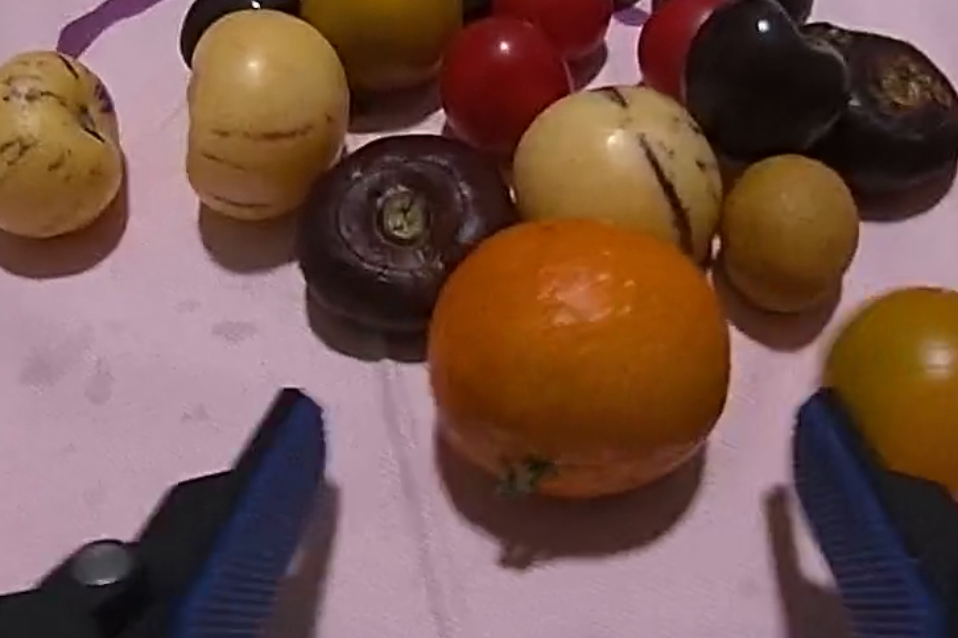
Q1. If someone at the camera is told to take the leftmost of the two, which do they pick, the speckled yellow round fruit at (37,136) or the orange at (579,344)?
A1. the speckled yellow round fruit

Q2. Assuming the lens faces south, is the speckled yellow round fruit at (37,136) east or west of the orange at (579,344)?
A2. east

